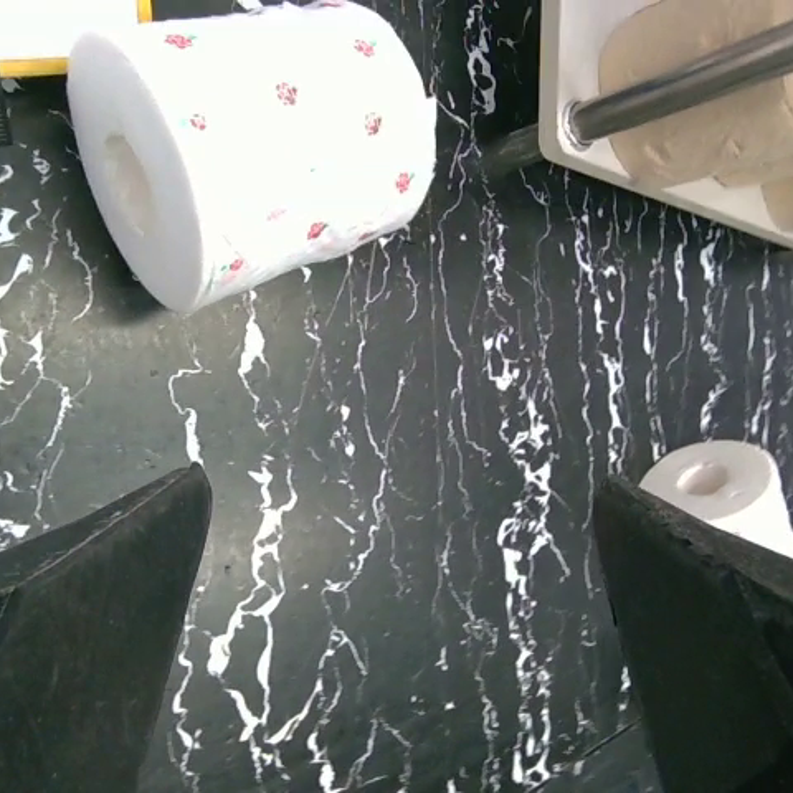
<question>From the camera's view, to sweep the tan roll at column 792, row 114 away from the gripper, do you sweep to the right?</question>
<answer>yes</answer>
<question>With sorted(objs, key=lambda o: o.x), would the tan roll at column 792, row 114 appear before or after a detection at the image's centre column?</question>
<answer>after</answer>
